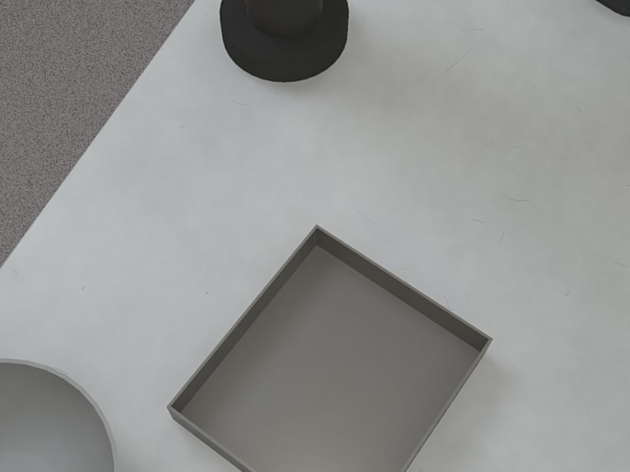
<question>Which of the tray at 330,369 or the spot at 1,171 is the shorter distance from the camera?</question>
<answer>the tray at 330,369</answer>
<question>Order the spot at 229,173 and the spot at 446,407 by distance to the camera: which is closest?</question>
<answer>the spot at 446,407</answer>
<question>camera distance: the spot at 369,0 less than the spot at 370,400?</question>
<answer>no</answer>
